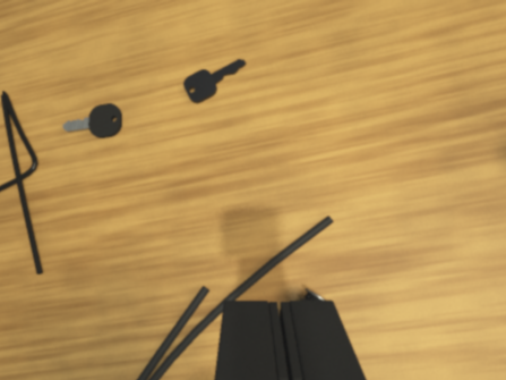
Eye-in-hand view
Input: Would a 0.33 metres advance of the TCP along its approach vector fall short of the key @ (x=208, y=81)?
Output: No
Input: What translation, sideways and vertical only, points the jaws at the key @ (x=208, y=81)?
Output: Left 0.024 metres, up 0.009 metres
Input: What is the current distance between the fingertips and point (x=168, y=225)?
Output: 0.177 metres
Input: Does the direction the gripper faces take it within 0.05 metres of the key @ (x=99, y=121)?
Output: No
